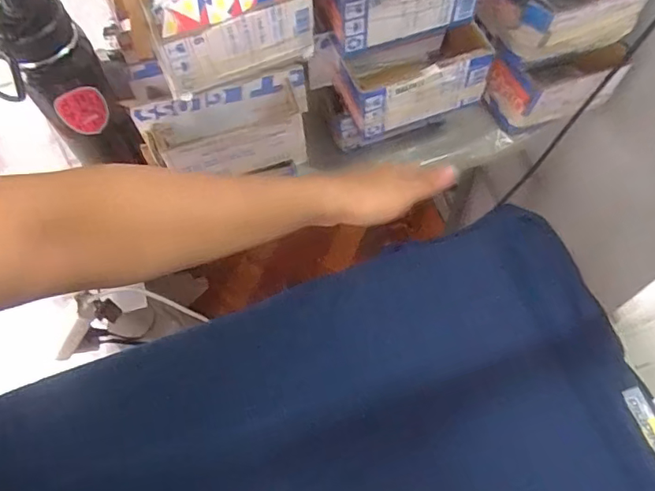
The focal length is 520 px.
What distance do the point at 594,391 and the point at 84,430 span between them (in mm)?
402

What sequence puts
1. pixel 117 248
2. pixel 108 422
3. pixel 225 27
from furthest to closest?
pixel 225 27
pixel 108 422
pixel 117 248

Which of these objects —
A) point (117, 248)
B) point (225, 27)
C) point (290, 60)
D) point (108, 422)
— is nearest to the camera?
point (117, 248)

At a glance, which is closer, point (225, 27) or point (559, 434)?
point (559, 434)

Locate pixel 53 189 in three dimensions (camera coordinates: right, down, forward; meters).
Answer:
(-0.182, -0.037, 0.341)

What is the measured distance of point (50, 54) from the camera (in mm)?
462

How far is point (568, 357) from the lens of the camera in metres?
0.420

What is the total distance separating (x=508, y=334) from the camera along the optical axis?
42.1 centimetres

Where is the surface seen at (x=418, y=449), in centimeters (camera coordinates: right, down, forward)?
(6.8, 15.3, 38.8)

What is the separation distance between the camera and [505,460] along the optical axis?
380mm

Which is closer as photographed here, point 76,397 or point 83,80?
point 76,397

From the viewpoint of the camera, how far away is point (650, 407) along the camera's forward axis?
41.8cm

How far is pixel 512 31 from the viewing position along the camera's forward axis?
22.88 inches

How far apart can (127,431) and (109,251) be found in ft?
0.478

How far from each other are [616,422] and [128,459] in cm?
37.5

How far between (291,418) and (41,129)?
648 mm

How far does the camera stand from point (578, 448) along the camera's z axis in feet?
1.269

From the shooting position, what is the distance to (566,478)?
375 millimetres

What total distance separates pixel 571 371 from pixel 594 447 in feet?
0.187

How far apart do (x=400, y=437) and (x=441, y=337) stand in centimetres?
8.4

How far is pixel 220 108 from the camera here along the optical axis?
0.559 m

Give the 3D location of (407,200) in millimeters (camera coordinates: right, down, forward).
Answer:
(73, -41, 472)

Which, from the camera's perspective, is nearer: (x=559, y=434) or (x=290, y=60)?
(x=559, y=434)
